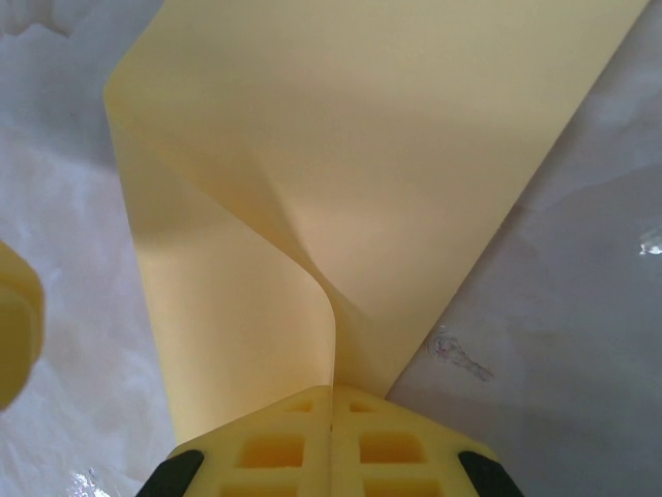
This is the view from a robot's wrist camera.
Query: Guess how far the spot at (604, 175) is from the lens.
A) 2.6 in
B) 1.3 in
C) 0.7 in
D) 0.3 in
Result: A)
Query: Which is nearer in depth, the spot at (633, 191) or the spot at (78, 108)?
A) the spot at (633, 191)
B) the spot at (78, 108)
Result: A)
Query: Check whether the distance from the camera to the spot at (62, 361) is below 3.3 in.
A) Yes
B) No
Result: B)
